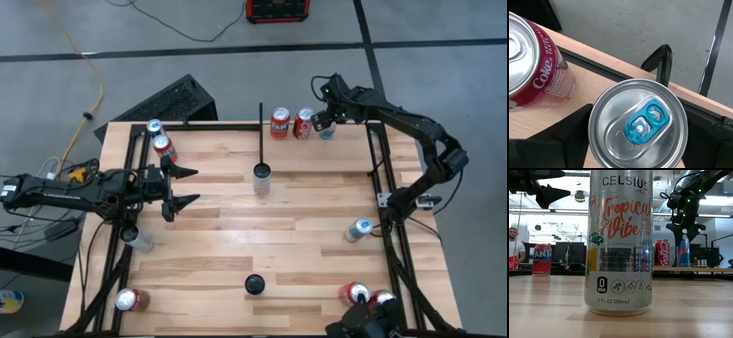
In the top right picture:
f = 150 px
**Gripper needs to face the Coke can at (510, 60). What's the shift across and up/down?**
left: 0.071 m and up: 0.038 m

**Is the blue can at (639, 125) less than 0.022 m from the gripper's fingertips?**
no

